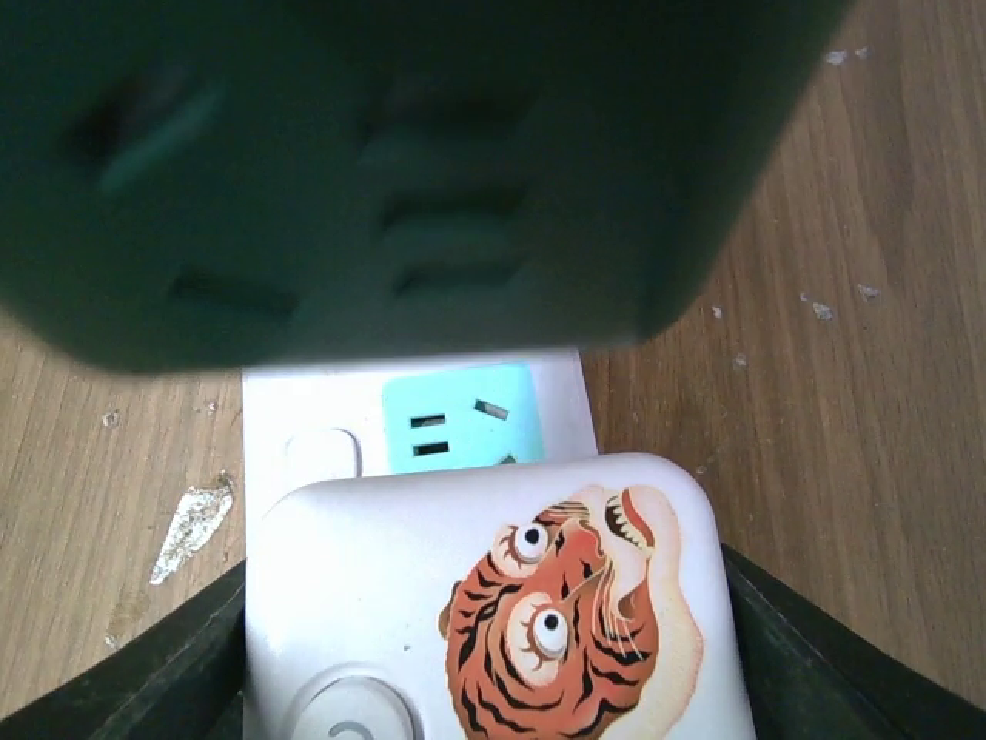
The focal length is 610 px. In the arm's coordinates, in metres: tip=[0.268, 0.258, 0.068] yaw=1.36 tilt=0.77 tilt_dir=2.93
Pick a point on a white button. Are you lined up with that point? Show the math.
White button: pixel (358, 708)
Where the gripper would land, going straight down: (498, 579)
Offset right in the image ≈ -0.015 m
Offset up in the image ≈ -0.012 m
Image right, in the arm's axes = (cos(yaw), sin(yaw)) = (cos(1.36), sin(1.36)) = (0.209, 0.978)
Image up, in the arm's axes = (-sin(yaw), cos(yaw)) = (-0.978, 0.209)
Move = offset right × image right + offset up × image up = -0.015 × (0.209, 0.978) + (-0.012) × (-0.978, 0.209) = (0.009, -0.017) m
Goal = tip + move = (0.268, 0.258) + (0.009, -0.017) = (0.277, 0.241) m
Distance to move = √(0.009² + (-0.017)²) = 0.019 m
Lined up (within 0.02 m)? 0.019 < 0.02, so yes
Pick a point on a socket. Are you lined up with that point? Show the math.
Socket: pixel (453, 420)
Where the gripper would land, going straight down: (498, 579)
Offset right in the image ≈ -0.010 m
Offset up in the image ≈ 0.032 m
Image right, in the arm's axes = (cos(yaw), sin(yaw)) = (cos(1.36), sin(1.36)) = (0.209, 0.978)
Image up, in the arm's axes = (-sin(yaw), cos(yaw)) = (-0.978, 0.209)
Move = offset right × image right + offset up × image up = -0.010 × (0.209, 0.978) + 0.032 × (-0.978, 0.209) = (-0.033, -0.003) m
Goal = tip + move = (0.268, 0.258) + (-0.033, -0.003) = (0.235, 0.255) m
Distance to move = √((-0.033)² + (-0.003)²) = 0.033 m
Lined up (within 0.02 m)? 0.033 ≥ 0.02, so no
